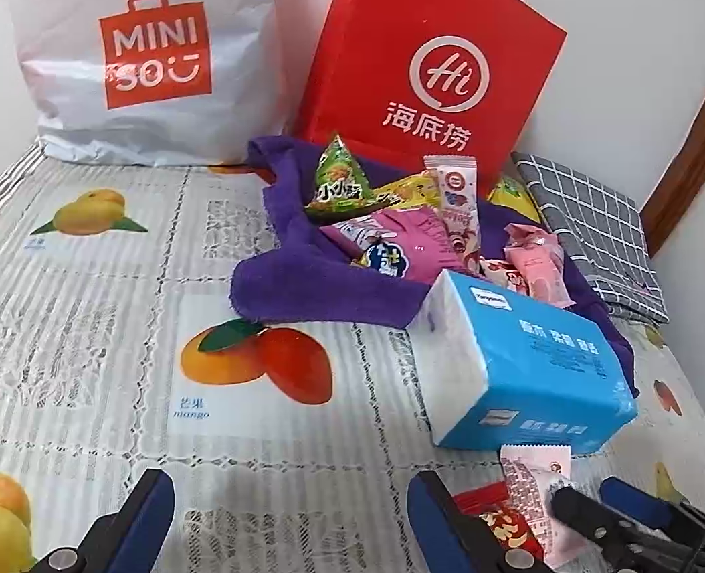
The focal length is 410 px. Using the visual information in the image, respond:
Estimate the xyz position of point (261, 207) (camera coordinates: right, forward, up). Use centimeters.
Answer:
(-7.3, 33.3, 6.7)

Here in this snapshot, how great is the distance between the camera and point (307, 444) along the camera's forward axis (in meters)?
0.18

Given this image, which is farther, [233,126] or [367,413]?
[233,126]

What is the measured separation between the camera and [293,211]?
0.892 feet

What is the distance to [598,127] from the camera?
0.56 metres

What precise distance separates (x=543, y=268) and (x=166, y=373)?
1.056ft

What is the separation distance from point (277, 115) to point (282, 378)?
280 mm

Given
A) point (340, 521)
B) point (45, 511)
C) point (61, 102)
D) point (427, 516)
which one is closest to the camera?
point (427, 516)

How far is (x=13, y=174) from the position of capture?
0.27 metres

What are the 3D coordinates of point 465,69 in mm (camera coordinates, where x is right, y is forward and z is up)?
(120, 366, 224)

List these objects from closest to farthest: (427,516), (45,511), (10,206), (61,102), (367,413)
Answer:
1. (427,516)
2. (45,511)
3. (367,413)
4. (10,206)
5. (61,102)

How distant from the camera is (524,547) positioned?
0.15m

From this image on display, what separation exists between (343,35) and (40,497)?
0.40 m

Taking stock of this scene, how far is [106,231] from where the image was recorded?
0.25 m

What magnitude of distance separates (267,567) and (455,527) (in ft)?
0.32

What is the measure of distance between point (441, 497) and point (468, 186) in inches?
9.16

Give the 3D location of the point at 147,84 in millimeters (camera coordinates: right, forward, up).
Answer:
(-158, 283, 177)

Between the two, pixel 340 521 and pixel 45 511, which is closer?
pixel 45 511

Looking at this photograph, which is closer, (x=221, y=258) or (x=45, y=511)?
(x=45, y=511)

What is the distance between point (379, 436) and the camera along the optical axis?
0.20 metres

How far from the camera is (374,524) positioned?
163mm

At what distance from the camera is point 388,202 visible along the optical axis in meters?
0.33

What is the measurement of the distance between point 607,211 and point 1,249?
2.522 ft
